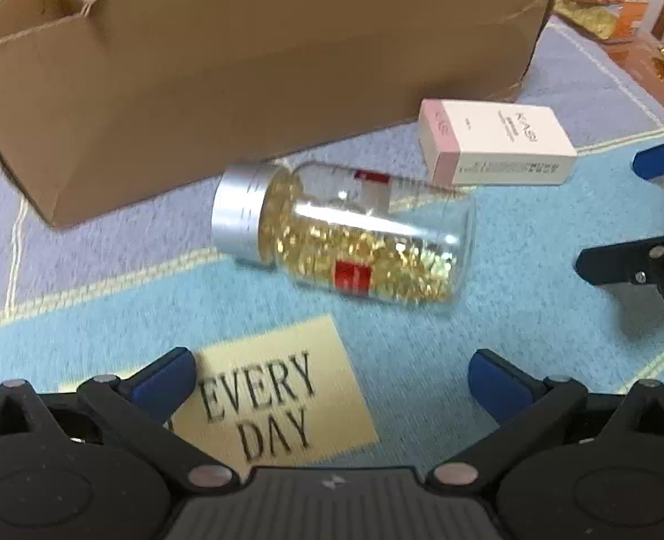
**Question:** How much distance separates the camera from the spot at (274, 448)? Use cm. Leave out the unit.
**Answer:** 13.6

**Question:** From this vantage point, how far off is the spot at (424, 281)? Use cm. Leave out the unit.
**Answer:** 14.5

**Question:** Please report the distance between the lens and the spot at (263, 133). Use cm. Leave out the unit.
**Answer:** 18.6

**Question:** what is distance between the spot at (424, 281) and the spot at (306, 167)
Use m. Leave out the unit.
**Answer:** 0.061

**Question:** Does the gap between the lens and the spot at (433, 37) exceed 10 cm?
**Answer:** yes

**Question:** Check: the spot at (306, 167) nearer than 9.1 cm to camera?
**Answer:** no

